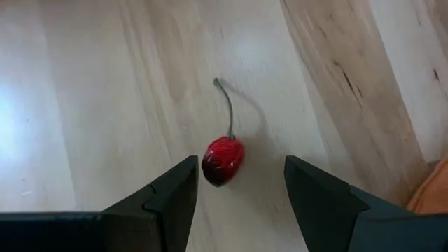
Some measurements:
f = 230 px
Do we move right or left to line up with the small red cherry at (223, 160)?
=> left
